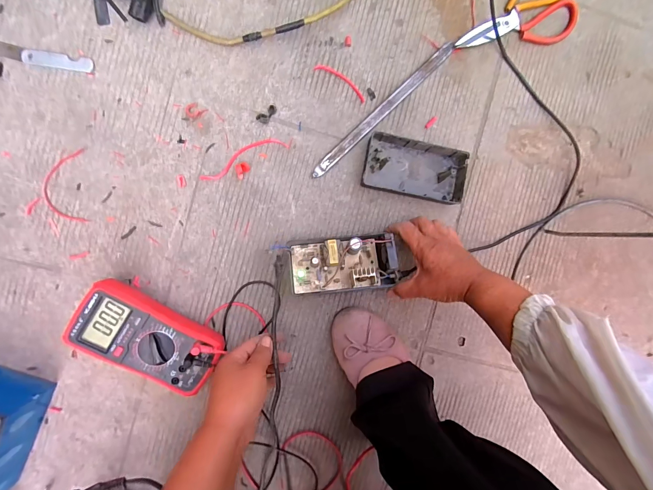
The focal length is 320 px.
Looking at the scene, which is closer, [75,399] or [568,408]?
[568,408]

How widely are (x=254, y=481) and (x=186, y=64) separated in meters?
0.62

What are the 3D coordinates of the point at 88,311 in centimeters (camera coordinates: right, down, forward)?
(-30.3, 8.4, 40.0)

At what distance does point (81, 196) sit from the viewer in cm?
44.2

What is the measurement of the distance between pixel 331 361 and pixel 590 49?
2.137 ft

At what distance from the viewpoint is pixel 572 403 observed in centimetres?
25.1

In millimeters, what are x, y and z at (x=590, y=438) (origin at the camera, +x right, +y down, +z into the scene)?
(197, 144, 235)

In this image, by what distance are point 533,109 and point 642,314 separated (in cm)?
39.3

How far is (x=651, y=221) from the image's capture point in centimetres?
52.7

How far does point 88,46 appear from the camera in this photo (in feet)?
1.42

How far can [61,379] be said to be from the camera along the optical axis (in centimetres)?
44.8

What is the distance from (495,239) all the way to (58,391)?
0.69 meters

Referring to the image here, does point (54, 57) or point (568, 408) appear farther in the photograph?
point (54, 57)

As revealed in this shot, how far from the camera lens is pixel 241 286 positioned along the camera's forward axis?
470 mm

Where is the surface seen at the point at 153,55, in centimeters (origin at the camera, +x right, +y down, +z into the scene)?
(-24.3, -26.6, 44.2)

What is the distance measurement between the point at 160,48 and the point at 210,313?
383 millimetres

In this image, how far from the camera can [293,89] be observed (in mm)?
465

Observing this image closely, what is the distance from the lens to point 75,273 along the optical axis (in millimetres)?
444

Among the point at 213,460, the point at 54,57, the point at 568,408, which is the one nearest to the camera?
the point at 568,408

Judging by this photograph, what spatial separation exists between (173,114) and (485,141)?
473 mm

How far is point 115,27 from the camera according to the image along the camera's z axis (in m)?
0.43

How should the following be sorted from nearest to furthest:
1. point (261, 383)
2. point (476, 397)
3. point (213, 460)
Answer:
point (213, 460), point (261, 383), point (476, 397)

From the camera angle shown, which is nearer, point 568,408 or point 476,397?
point 568,408
